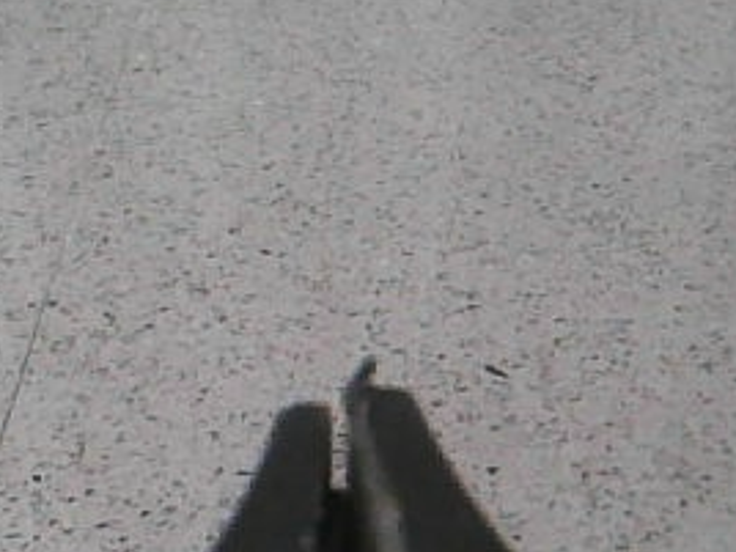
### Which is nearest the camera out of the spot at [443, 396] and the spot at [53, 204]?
The spot at [443, 396]

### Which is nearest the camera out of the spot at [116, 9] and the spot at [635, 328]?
The spot at [635, 328]

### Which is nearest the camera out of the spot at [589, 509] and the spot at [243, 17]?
The spot at [589, 509]

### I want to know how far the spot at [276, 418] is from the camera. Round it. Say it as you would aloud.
Thirty-four centimetres

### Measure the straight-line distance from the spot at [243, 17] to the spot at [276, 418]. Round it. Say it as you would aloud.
Twenty-one centimetres

